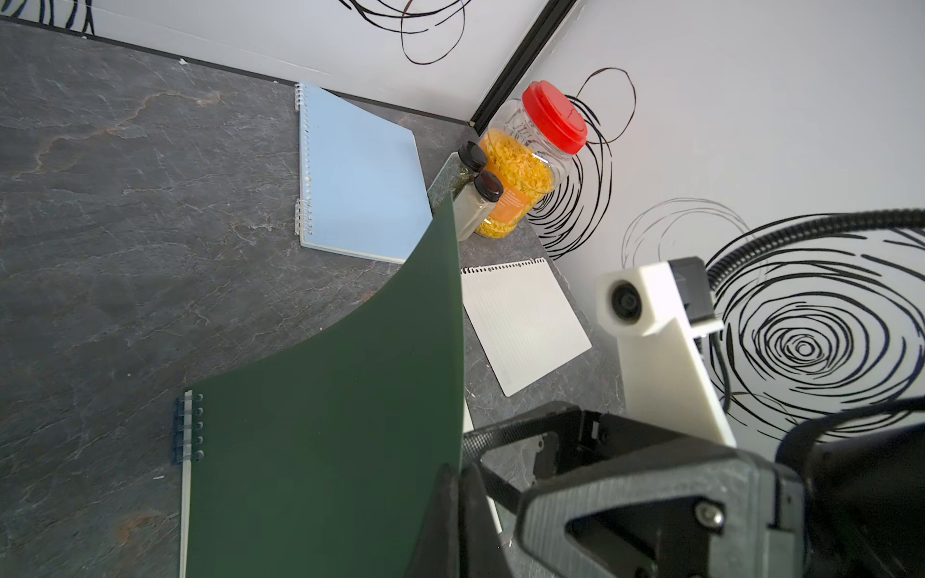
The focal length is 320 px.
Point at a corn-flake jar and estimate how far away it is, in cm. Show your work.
Location: (535, 135)
Opposite edges: (483, 133), (552, 190)
Apparent span = √((552 − 483)² + (190 − 133)²) = 89 px
True span ≈ 13.2 cm
Depth = focal length × true span / apparent span = 320 × 13.2 / 89 = 47.5 cm
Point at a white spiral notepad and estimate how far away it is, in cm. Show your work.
Location: (521, 316)
Opposite edges: (495, 265), (549, 371)
Apparent span = √((549 − 495)² + (371 − 265)²) = 119 px
True span ≈ 18.0 cm
Depth = focal length × true span / apparent span = 320 × 18.0 / 119 = 48.4 cm
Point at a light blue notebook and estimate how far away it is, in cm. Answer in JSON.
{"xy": [361, 207], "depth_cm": 42.7}
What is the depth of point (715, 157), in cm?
50.4
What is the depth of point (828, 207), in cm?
43.4
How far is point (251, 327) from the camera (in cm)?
29.2
